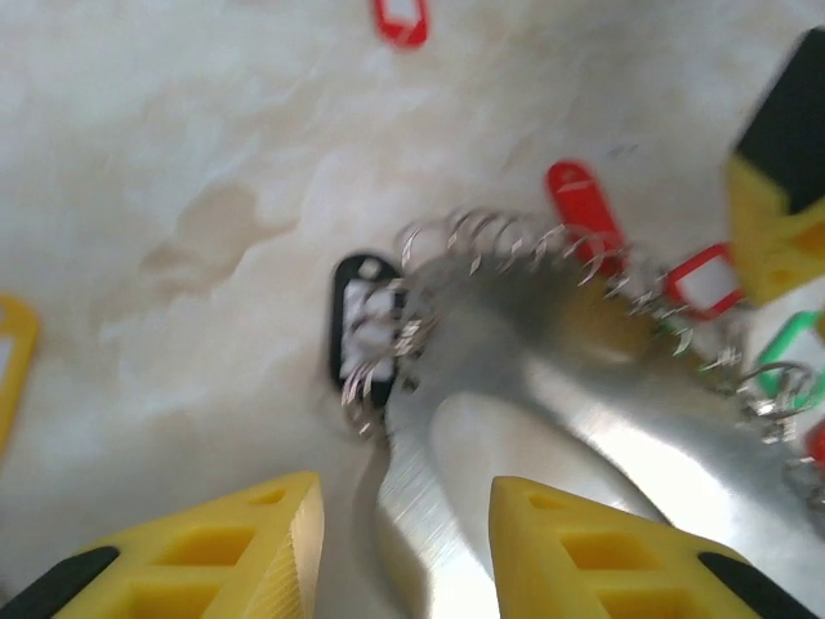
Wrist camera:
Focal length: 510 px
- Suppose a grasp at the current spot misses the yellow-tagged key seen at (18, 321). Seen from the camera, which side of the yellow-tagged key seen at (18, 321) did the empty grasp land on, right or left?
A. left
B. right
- B
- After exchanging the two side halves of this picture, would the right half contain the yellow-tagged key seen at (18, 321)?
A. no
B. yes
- B
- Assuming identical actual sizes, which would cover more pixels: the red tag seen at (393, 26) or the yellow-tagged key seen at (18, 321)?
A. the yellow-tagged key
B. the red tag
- A
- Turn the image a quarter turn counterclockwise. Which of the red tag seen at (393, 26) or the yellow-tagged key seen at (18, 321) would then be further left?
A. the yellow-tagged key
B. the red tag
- B
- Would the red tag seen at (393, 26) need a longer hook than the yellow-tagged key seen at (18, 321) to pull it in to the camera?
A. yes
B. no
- A
